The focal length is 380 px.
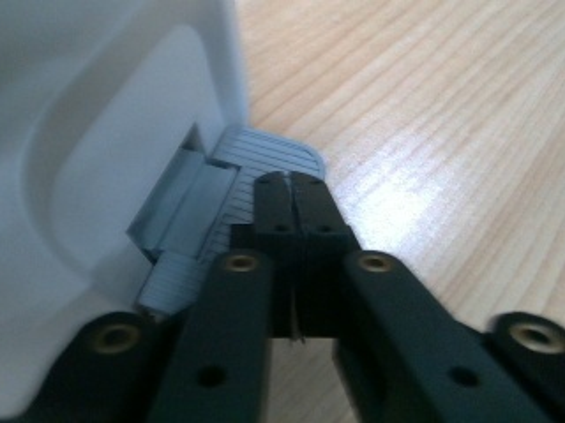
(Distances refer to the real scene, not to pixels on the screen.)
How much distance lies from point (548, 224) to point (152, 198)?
4.79 inches

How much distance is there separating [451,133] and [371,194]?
4.1cm

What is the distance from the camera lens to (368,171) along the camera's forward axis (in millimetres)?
138

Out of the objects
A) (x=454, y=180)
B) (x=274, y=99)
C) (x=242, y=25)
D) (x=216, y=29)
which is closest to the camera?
(x=216, y=29)

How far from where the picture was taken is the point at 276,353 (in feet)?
0.35

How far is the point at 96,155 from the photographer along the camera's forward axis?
0.248 ft

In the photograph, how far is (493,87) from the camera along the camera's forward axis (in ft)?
0.51

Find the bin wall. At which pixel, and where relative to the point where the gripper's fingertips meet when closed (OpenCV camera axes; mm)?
[20, 177], offset (-40, -1, -50)

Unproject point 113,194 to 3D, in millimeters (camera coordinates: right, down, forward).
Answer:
(-38, -4, 85)

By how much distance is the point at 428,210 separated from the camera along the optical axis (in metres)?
0.13

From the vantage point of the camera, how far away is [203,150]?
125 mm

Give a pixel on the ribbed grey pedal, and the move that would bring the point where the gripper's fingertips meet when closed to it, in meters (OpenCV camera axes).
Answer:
(271,154), offset (-0.003, -0.015, 0.023)

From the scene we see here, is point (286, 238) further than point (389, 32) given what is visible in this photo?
No

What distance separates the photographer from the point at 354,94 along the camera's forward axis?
0.16 metres

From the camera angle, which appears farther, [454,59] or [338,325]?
[454,59]

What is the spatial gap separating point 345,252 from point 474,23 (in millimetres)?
152

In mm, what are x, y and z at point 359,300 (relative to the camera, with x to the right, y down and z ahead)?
(13, 16, 68)

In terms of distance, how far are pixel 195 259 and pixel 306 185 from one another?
0.04 meters

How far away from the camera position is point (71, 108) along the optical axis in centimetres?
6.5
